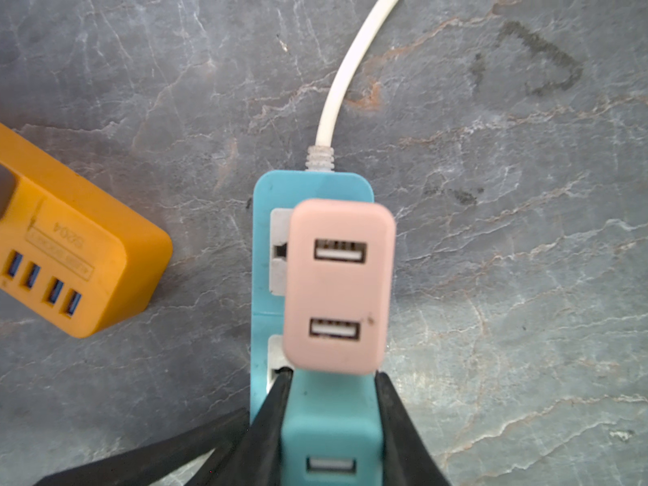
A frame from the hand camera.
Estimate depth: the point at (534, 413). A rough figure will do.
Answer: 14 cm.
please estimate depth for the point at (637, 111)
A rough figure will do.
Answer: 12 cm.
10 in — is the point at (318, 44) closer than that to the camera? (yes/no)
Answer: Yes.
